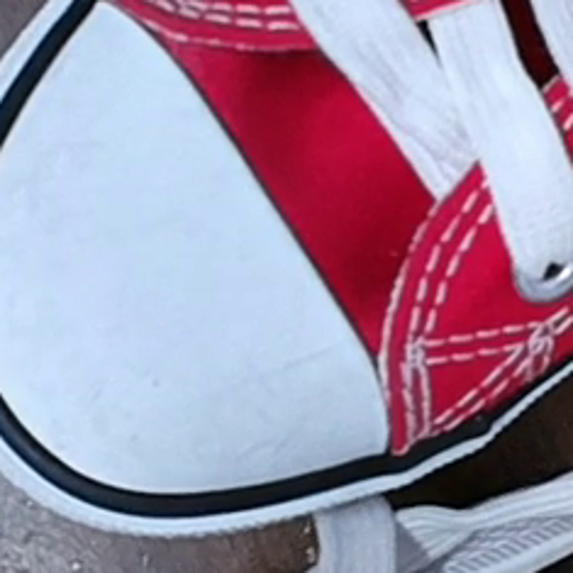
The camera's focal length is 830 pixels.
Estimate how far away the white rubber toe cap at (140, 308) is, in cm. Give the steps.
True size ≈ 5.0 cm
Edge pixels: (17, 120), (256, 483)
Size in pixels = √((256 − 17)² + (483 − 120)²) = 435 px
Distance from the camera = focal length × true size ÷ size in pixels = 830 × 5.0 ÷ 435 = 9.5 cm
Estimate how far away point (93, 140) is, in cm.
9.1
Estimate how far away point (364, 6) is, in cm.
9.1
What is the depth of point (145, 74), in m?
0.093
